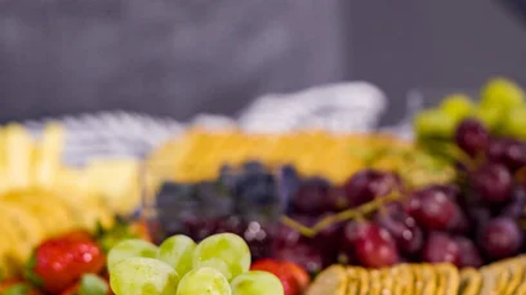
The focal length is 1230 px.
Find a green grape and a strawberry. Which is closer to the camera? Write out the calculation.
Green grape: pixel (143, 282), depth ≈ 43.7 cm
Strawberry: pixel (63, 262), depth ≈ 56.5 cm
Compare the depths: 43.7 < 56.5
Answer: green grape
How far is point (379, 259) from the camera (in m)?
0.559
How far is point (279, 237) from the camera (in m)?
0.582
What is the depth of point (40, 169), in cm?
76.6
